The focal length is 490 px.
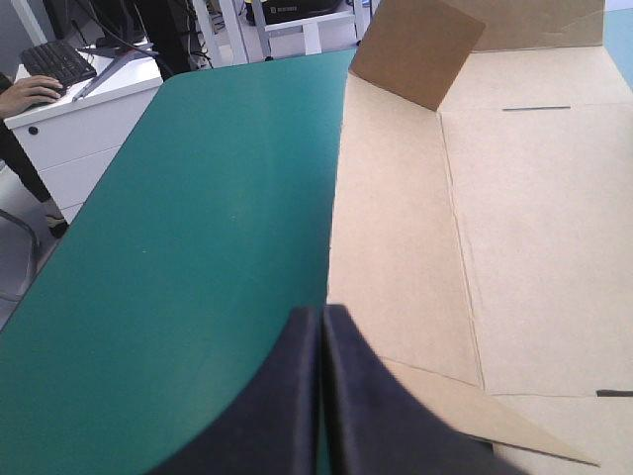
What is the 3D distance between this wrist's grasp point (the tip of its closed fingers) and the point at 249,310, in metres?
0.24

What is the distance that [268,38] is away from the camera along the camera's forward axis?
2036 mm

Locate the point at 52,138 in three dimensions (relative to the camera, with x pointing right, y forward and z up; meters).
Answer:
(-0.580, 1.103, 0.168)

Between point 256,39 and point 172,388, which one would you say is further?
point 256,39

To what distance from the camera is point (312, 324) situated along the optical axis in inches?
4.08

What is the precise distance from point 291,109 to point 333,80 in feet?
0.28

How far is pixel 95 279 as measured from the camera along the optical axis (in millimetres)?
397

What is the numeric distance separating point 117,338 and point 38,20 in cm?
133.5

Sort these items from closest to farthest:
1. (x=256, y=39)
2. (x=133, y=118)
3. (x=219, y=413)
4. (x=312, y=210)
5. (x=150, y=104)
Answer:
1. (x=219, y=413)
2. (x=312, y=210)
3. (x=150, y=104)
4. (x=133, y=118)
5. (x=256, y=39)

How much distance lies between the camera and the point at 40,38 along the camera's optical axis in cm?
136.9

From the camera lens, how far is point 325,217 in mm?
421

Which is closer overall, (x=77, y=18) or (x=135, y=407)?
(x=135, y=407)

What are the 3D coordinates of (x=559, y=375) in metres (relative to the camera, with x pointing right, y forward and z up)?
(0.127, 0.255, -0.084)

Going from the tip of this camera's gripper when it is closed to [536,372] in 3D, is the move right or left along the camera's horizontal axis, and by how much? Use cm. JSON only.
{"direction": "right", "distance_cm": 11.4}

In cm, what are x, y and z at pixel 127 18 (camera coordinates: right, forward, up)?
(-44.7, 119.0, 47.0)

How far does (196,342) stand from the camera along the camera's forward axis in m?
0.33

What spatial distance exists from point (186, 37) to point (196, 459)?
1.74 metres

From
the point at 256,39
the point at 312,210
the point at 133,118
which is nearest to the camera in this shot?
the point at 312,210

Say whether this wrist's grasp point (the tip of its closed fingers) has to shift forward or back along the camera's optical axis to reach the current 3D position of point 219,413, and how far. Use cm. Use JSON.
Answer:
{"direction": "forward", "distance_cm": 17.2}

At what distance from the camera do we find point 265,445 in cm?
6.4

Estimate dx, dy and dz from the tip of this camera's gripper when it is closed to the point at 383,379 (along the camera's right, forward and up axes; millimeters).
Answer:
(10, -37, 3)

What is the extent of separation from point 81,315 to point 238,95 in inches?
14.33

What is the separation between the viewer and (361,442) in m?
0.07

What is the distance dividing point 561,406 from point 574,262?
0.288 feet

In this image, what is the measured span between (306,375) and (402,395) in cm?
1.7

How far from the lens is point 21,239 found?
1.47 meters

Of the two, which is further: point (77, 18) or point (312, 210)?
point (77, 18)
